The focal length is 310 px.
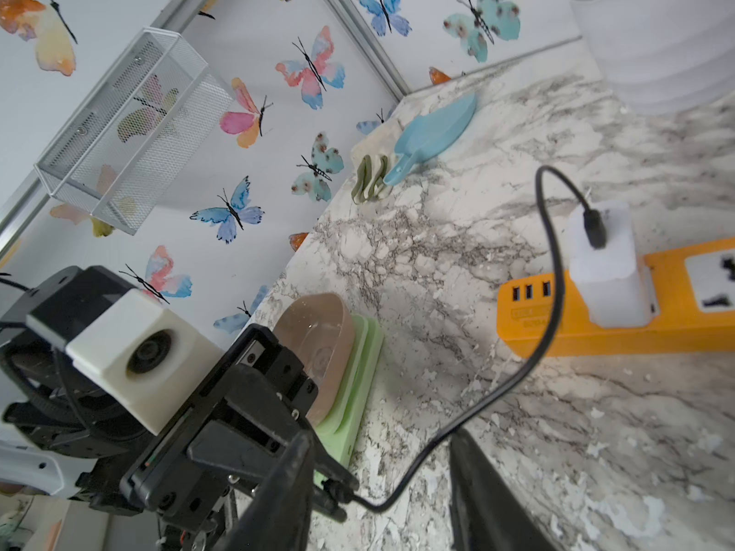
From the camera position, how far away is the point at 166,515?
0.141 m

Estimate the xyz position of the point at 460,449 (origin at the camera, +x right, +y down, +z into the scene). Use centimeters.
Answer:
(2.5, 4.4, 8.3)

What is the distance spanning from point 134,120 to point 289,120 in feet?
0.903

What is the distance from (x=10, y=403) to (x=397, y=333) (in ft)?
0.988

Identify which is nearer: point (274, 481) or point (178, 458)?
point (274, 481)

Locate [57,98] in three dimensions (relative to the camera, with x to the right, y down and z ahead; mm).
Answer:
(-501, -268, 504)

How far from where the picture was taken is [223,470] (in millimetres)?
141

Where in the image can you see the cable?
(525,370)

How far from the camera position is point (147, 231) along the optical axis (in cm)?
60.8

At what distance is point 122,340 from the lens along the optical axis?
0.106 m

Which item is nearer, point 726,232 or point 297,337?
point 726,232

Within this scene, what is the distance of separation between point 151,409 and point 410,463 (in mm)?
201

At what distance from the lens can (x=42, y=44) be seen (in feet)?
1.581

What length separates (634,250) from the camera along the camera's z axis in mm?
151

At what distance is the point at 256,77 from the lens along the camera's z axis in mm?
620

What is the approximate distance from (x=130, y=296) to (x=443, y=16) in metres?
0.637

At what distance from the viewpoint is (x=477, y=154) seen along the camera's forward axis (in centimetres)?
40.9

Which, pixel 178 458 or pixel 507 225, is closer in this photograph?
pixel 178 458
